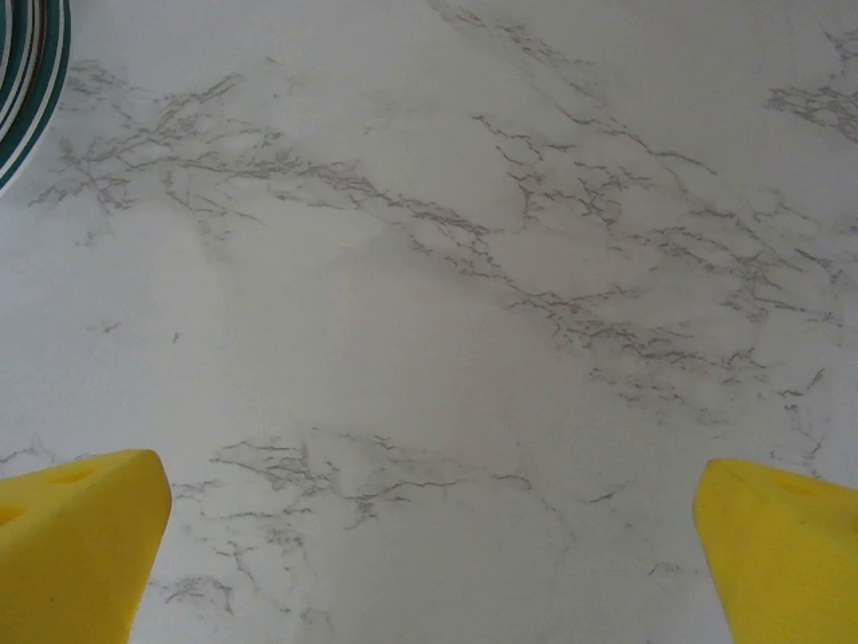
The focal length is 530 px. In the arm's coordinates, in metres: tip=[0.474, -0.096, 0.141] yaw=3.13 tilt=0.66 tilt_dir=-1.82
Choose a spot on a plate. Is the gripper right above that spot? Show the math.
Plate: pixel (43, 97)
Where the gripper would land: (379, 427)
Error right in the image ≈ -0.123 m
Error up in the image ≈ 0.117 m
Image right, in the arm's axes = (cos(yaw), sin(yaw)) = (cos(3.13), sin(3.13)) = (-1.000, 0.012)
Image up, in the arm's axes = (-sin(yaw), cos(yaw)) = (-0.012, -1.000)
Move = error right × image right + error up × image up = -0.123 × (-1.000, 0.012) + 0.117 × (-0.012, -1.000) = (0.122, -0.118) m
Goal = tip + move = (0.474, -0.096) + (0.122, -0.118) = (0.596, -0.214) m
Distance to move = √(0.122² + (-0.118)²) = 0.170 m
Lined up (within 0.02 m)? 0.170 ≥ 0.02, so no
